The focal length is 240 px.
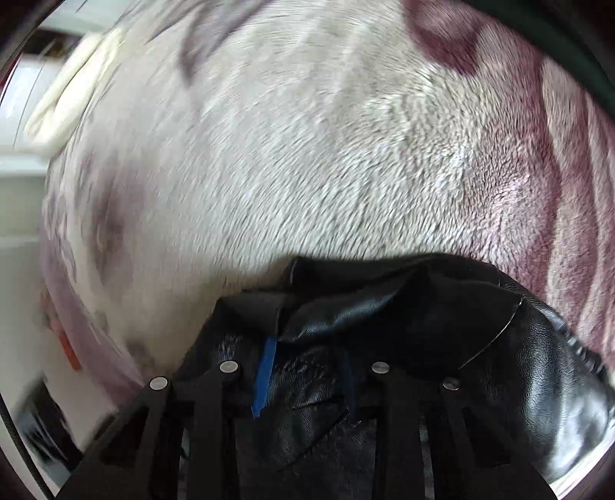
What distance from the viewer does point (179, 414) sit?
0.196 feet

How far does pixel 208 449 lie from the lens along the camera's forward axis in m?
0.04

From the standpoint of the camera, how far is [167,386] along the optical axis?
0.06 metres

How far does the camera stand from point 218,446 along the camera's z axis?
0.04 m

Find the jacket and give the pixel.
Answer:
[441, 330]

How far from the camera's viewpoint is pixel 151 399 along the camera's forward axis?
56mm

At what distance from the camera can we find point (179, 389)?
64mm

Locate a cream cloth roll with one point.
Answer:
(69, 92)
